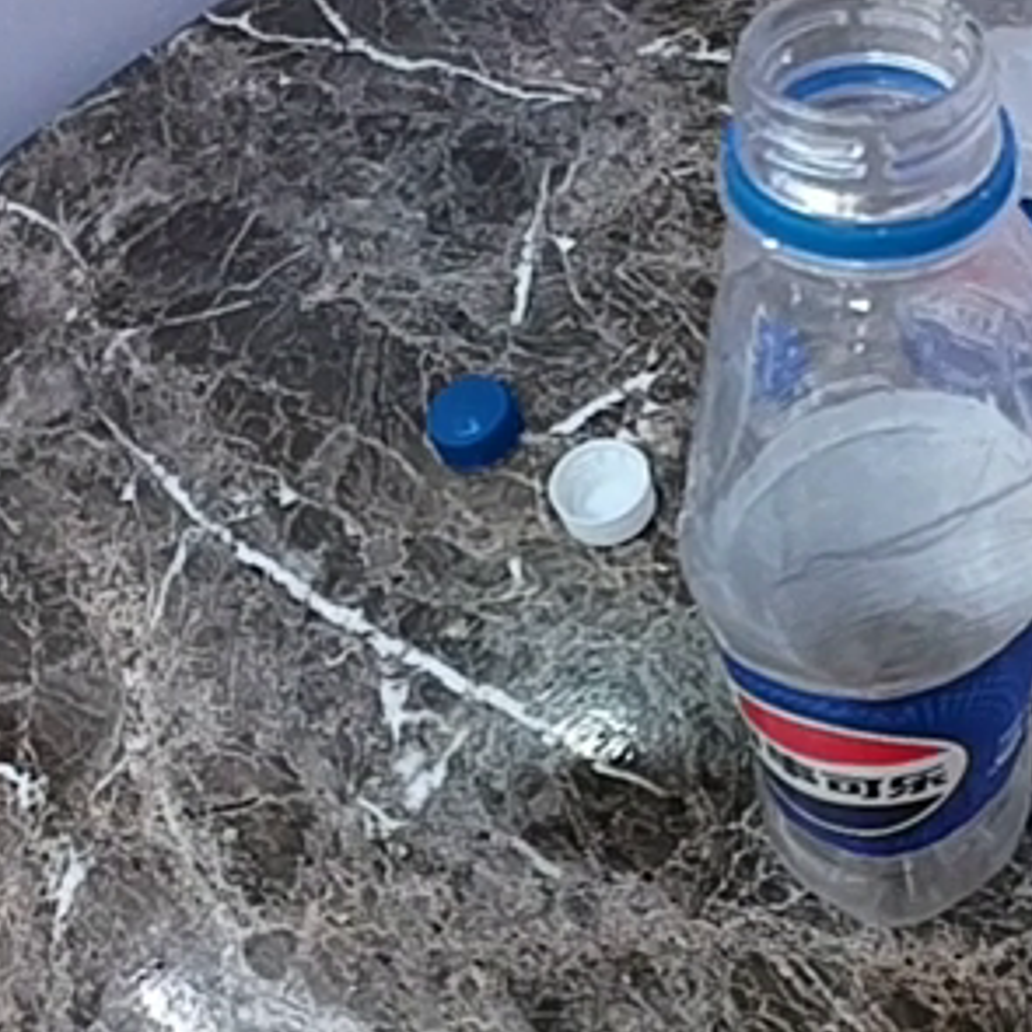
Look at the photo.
farther target (the white cap located at x=603, y=481, the blue Pepsi label located at x=876, y=778): The white cap
direct distance the white cap located at x=603, y=481–the blue Pepsi label located at x=876, y=778: 186 millimetres
the white cap located at x=603, y=481 physical width: 31 millimetres
